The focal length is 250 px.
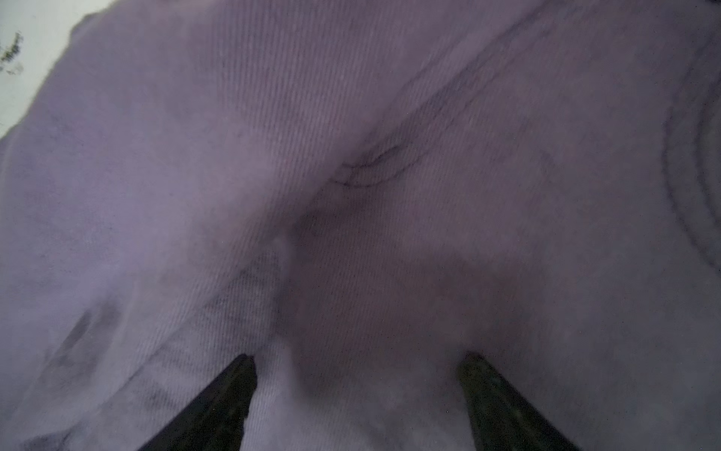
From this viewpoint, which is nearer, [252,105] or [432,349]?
[252,105]

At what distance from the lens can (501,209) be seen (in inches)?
3.77

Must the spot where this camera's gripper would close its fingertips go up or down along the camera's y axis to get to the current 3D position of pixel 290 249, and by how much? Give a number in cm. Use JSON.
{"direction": "up", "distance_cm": 4.1}

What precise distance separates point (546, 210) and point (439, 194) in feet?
0.12

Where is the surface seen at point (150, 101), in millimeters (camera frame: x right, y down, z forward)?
(-72, -39, 87)

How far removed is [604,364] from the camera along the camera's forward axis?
0.09 m

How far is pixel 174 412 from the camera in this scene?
0.10 m

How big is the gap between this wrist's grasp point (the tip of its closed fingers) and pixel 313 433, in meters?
0.03

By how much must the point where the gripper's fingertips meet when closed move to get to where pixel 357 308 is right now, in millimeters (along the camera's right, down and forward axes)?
(-1, -18, 8)

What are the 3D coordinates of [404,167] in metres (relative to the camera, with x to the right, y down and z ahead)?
(0.019, -0.021, 0.102)

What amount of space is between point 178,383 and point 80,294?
0.06m

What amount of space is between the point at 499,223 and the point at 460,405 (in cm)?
6.6

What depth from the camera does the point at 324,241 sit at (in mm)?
105

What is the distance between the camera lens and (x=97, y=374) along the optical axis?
10.6 cm

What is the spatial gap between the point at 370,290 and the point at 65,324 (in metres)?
0.13

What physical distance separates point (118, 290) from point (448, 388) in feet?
0.45

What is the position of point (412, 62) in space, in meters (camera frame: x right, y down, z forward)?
(0.019, -0.052, 0.088)

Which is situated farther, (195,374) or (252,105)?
(195,374)

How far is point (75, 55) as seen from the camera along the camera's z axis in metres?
0.09

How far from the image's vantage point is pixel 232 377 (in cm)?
7.9

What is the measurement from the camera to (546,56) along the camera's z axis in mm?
93

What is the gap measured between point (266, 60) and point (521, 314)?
4.65 inches

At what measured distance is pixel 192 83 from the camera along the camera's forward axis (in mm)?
81

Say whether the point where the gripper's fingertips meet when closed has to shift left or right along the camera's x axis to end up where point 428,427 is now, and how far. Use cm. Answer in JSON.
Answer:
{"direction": "right", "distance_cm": 2.6}
